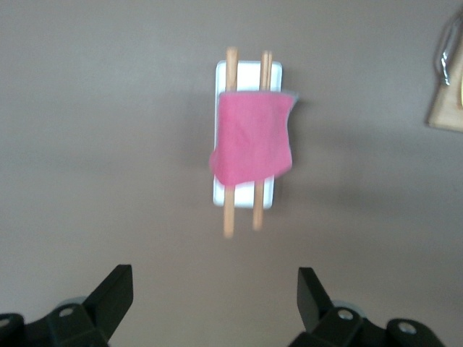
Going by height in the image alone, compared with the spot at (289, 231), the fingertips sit lower.
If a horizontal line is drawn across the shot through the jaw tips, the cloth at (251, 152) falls above it.
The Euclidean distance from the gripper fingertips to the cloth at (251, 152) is 223 mm.
